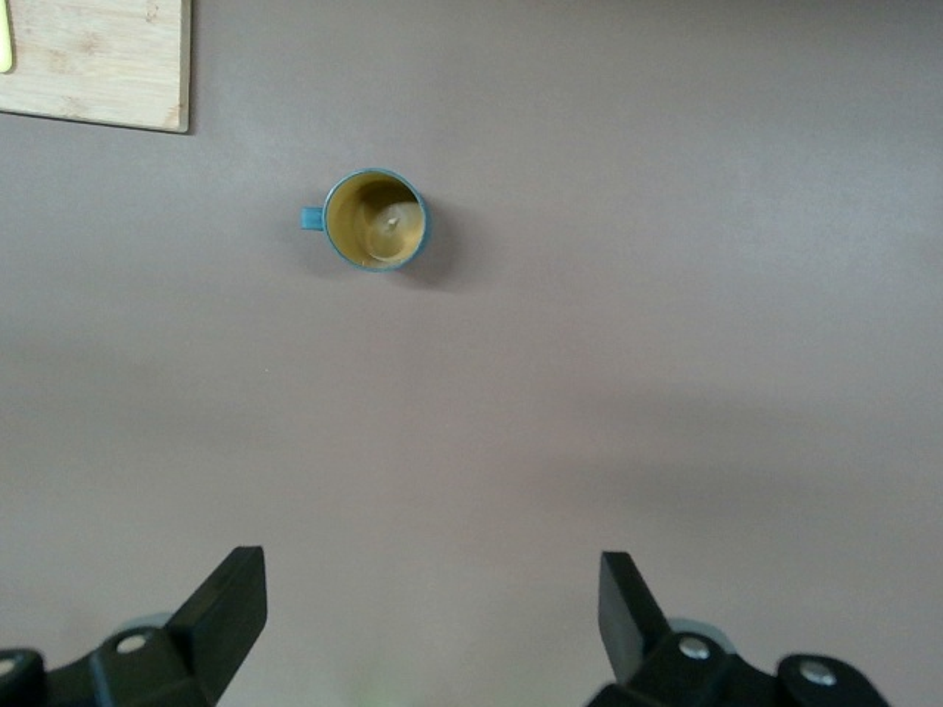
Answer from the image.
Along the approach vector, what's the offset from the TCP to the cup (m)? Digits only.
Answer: 0.404
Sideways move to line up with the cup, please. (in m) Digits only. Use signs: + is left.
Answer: +0.085
